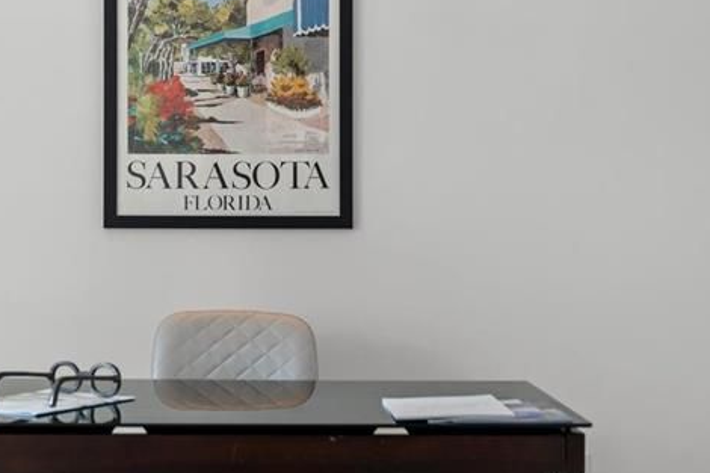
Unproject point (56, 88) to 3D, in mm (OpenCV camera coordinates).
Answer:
(-825, -410, 3801)

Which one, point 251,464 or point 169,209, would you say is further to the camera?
point 169,209

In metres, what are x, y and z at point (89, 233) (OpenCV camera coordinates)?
(-0.73, -0.01, 3.81)

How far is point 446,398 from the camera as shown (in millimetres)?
3039

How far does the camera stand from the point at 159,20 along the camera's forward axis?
3.80m

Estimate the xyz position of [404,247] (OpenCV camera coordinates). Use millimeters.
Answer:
(135, 29, 3869)

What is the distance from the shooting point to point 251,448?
2.70 m

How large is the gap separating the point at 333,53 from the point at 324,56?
1.0 inches

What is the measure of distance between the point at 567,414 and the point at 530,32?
1395 millimetres

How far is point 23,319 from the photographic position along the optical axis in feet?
12.5

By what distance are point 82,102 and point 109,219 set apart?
34cm

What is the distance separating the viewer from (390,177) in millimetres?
3862

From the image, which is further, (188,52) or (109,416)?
(188,52)

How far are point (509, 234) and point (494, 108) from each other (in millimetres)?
354

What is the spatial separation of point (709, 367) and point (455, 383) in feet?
2.70

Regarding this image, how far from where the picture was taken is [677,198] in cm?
391

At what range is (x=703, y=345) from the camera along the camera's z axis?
3.92 m

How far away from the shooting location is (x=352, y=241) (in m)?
3.86

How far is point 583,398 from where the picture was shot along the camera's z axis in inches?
154

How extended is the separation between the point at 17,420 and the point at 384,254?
1.42 meters

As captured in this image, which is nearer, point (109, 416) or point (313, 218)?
point (109, 416)
